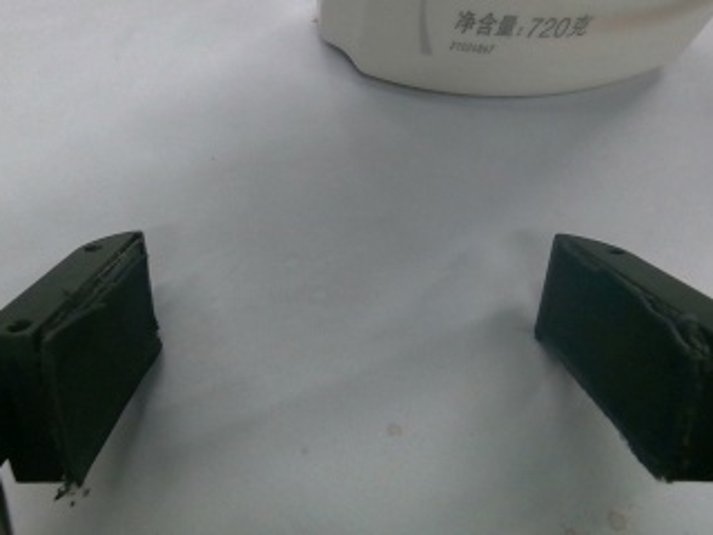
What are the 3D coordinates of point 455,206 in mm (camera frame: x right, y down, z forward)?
(23, -15, 118)

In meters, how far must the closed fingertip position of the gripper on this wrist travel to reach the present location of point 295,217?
0.014

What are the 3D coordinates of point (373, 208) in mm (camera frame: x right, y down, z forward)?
(4, -14, 116)

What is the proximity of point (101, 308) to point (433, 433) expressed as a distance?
0.214 feet

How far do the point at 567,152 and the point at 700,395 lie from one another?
0.078 m

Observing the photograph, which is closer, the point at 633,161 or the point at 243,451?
the point at 243,451

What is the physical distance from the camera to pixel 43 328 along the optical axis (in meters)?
0.060

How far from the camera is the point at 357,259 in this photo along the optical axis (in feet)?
0.362

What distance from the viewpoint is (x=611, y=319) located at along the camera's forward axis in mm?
76

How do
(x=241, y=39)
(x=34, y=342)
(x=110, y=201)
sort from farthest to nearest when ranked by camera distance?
1. (x=241, y=39)
2. (x=110, y=201)
3. (x=34, y=342)

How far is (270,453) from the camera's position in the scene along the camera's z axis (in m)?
0.092

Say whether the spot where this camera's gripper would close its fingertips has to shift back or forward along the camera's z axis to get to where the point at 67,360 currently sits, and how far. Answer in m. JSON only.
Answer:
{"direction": "back", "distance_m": 0.045}

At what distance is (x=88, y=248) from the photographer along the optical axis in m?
0.083

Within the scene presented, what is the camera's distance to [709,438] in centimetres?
6.6

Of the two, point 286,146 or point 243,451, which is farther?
point 286,146

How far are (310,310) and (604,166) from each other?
82 mm

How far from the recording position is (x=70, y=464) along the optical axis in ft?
0.208

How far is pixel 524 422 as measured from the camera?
0.324ft

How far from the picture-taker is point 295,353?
0.101 metres

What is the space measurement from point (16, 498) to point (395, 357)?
2.95 inches

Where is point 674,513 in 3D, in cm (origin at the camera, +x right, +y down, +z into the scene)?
(5.4, 4.2, 8.7)

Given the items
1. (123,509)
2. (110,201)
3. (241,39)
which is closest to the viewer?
(123,509)

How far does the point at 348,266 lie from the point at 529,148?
57mm

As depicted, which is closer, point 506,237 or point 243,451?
point 243,451

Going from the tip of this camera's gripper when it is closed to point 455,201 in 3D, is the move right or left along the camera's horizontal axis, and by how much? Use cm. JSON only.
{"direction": "right", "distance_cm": 2.8}

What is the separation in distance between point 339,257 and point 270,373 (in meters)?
0.030

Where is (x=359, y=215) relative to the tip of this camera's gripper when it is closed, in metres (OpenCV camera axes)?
(0.005, -0.008, 0.007)
